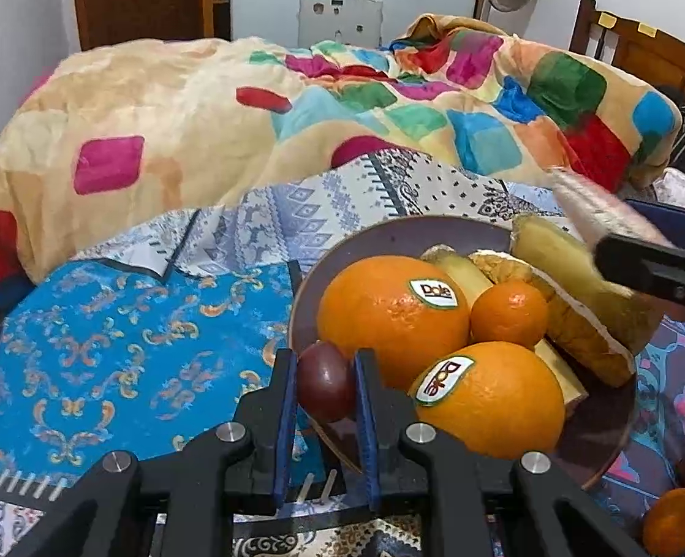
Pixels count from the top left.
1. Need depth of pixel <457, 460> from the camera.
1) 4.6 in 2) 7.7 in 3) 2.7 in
3
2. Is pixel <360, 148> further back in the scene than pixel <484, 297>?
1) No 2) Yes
2
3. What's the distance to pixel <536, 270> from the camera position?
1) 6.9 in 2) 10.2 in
1
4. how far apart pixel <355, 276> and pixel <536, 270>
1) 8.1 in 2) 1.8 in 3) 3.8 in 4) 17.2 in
3
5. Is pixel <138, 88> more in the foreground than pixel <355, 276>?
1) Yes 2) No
2
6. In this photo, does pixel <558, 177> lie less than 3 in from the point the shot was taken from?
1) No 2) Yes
1
